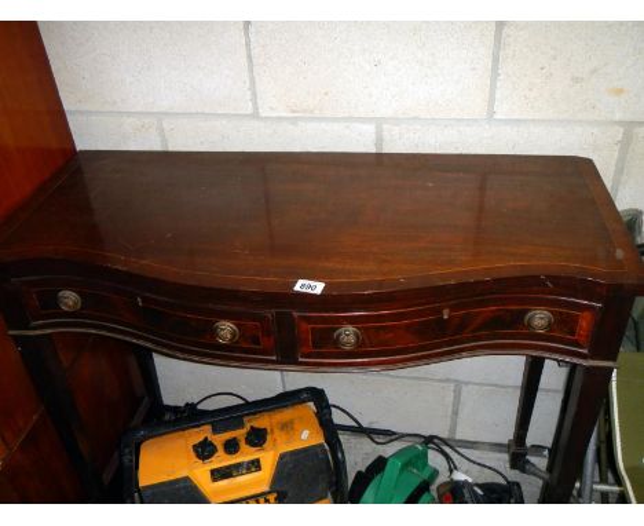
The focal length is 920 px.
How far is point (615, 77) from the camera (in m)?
1.49
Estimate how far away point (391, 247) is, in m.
1.34
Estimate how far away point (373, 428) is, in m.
1.94
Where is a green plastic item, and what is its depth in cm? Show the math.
Pixel: (403, 478)
Edges: (361, 503), (428, 463)
Size in pixels = sqrt((428 - 361)^2 + (503 - 463)^2) = 78 px
True size: about 14.9 cm
Distance from the camera = focal length * true size / size in pixels = 920 * 14.9 / 78 = 175.7 cm
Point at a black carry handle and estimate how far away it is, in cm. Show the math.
Pixel: (242, 412)
Edges: (121, 442), (333, 426)
Size in pixels = sqrt((333 - 121)^2 + (442 - 426)^2) = 213 px
True size: about 38.0 cm
Distance from the camera = focal length * true size / size in pixels = 920 * 38.0 / 213 = 164.1 cm
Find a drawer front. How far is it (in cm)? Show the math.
Pixel: (447, 328)
Edges: (299, 336), (596, 317)
Size in pixels = sqrt((596 - 299)^2 + (336 - 317)^2) = 298 px
True size: about 43.2 cm
Distance from the camera = focal length * true size / size in pixels = 920 * 43.2 / 298 = 133.4 cm
